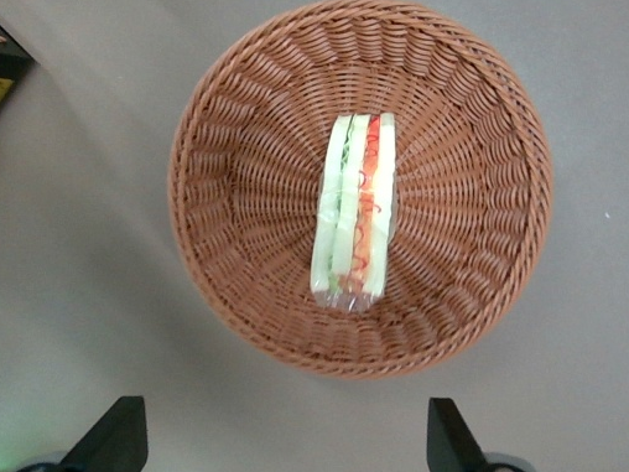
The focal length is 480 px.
Q1. I'd like the distance from the camera to the spot at x=625, y=405. Report lengths in inches. Number only.
A1. 16.7

Q2. Find the distance between the spot at x=178, y=226 and the camera. Report lengths in inches. Number only.
A2. 15.6

Q3. Tell me the distance from the viewpoint to the spot at x=398, y=447. Report lengths in inches. Number only.
A3. 18.5

Q4. What's the distance from my viewpoint to the spot at x=286, y=123? Report lengths in inches. Number only.
A4. 15.9

